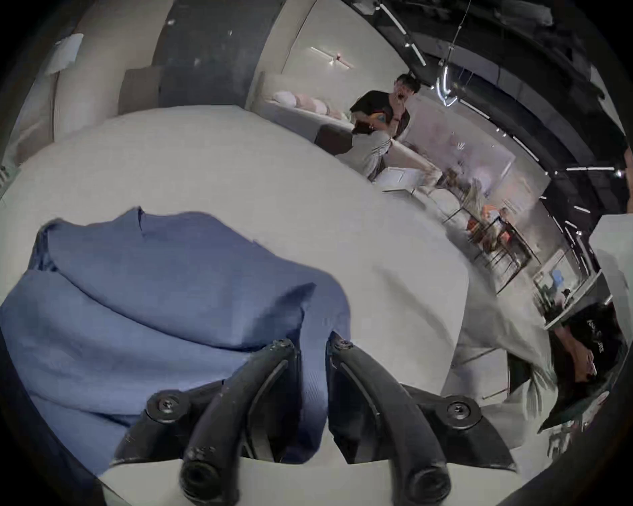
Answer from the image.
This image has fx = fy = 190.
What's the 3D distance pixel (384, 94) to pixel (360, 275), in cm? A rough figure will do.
About 172 cm.
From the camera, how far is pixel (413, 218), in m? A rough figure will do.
About 0.47 m.
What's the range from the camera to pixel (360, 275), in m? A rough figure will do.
About 0.24 m.
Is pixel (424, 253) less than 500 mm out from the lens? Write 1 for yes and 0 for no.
1
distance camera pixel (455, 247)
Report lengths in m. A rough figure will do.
About 2.10 m.
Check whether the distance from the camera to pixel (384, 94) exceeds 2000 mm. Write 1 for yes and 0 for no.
0
